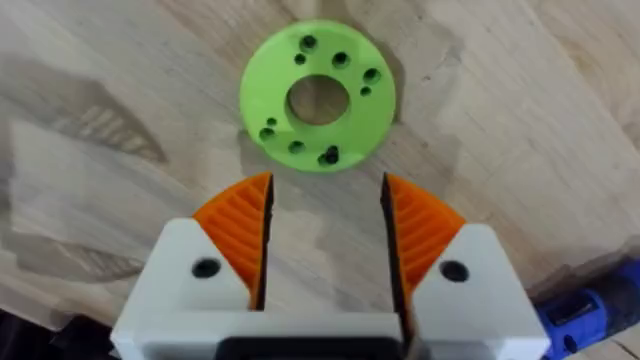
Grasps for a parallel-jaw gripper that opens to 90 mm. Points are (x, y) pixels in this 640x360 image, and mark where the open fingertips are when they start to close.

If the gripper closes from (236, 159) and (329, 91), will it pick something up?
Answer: Yes

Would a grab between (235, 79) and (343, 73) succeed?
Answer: No

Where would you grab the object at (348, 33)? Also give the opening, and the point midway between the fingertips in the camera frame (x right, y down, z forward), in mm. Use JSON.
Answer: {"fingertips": [[224, 95], [311, 97]], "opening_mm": 52, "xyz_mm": [-34, -47, 219]}

